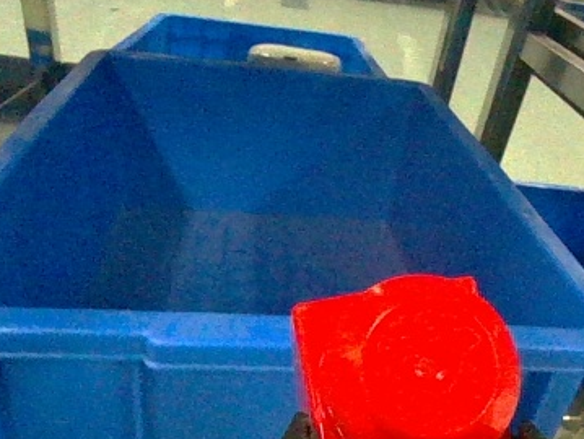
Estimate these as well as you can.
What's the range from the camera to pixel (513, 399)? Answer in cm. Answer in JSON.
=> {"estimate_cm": 8.3}
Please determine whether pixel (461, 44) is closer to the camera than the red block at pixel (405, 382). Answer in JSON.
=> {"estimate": false}
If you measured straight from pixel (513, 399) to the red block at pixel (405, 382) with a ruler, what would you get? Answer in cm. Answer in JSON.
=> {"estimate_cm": 1.5}
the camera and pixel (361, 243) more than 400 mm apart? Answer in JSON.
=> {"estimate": true}
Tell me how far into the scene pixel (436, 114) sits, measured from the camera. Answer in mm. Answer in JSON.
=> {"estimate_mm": 638}
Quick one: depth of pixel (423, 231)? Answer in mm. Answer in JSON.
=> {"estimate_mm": 639}
